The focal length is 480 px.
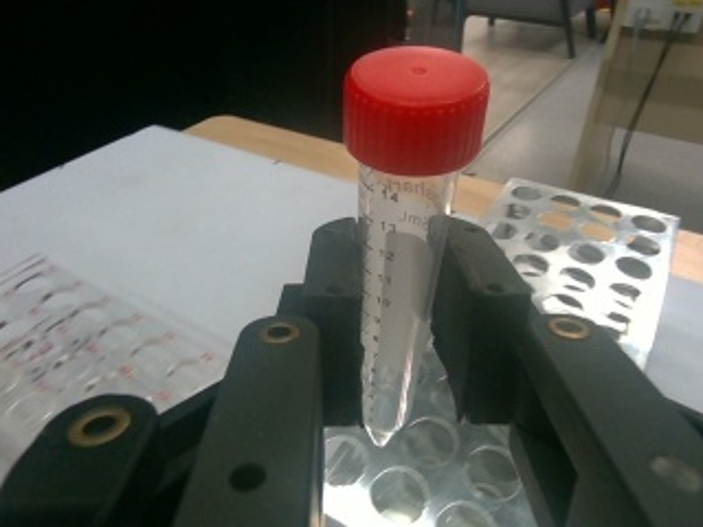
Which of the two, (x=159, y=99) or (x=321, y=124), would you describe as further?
(x=321, y=124)

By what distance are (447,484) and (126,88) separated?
100.5 cm

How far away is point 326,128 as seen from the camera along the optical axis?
147.7cm

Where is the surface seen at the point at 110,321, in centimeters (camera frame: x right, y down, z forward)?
(-11.7, 2.8, 23.4)

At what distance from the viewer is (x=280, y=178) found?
481mm

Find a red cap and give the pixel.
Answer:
[416, 108]

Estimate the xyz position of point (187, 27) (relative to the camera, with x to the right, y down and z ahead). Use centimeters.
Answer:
(-34.8, -50.3, 101.9)

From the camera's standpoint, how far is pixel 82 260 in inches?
15.26

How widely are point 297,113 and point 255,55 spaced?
22.1 centimetres

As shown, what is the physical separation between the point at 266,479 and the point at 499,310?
44 mm

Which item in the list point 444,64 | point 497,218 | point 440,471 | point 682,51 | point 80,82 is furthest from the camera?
point 682,51

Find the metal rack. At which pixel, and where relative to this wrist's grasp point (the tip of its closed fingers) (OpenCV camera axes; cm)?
(600, 253), offset (12.2, -1.2, 14.0)

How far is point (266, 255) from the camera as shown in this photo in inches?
15.12

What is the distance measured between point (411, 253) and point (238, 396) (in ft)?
0.106

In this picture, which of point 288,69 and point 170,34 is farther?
point 288,69

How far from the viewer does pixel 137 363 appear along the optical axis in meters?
0.213

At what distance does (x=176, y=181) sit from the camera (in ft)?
1.590

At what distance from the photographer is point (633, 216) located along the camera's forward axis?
278 mm

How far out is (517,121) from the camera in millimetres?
2282
